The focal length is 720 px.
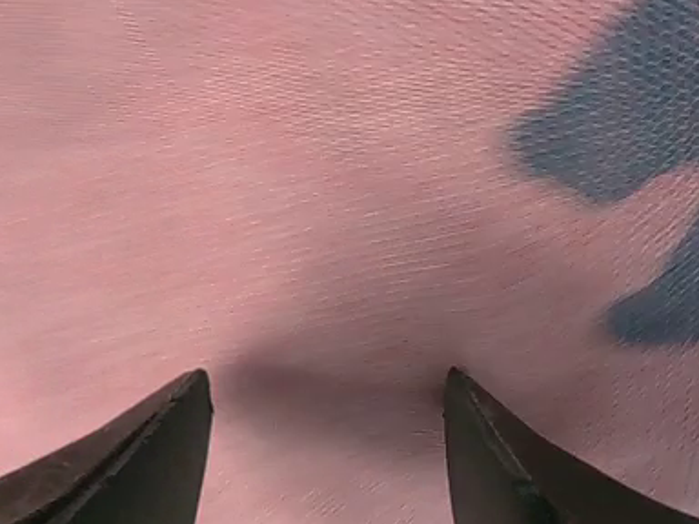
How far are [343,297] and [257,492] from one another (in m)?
0.063

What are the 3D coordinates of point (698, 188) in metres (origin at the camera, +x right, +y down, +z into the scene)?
(0.057, -0.012, 0.118)

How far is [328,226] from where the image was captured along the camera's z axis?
142 mm

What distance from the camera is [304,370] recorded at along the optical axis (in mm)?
158

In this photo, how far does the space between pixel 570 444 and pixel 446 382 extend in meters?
0.028

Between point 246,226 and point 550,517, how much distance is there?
0.091 metres

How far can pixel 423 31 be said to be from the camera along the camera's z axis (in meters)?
0.121

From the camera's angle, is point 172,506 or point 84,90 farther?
point 84,90

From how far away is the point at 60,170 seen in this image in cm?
15.6

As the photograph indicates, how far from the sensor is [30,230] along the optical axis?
16.6 centimetres

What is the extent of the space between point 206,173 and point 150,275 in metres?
0.030

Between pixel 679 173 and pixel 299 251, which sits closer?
pixel 679 173

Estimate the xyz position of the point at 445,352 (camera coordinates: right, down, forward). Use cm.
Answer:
(1.9, 1.8, 14.6)

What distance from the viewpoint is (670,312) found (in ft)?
0.419

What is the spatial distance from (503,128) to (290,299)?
0.057m

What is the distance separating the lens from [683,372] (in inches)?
5.20

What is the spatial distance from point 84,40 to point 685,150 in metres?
0.112

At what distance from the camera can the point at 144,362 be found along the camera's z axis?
171 millimetres

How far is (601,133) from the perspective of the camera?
0.119m

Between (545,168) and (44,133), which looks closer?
(545,168)

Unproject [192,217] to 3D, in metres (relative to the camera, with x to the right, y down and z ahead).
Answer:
(-0.033, -0.009, 0.151)
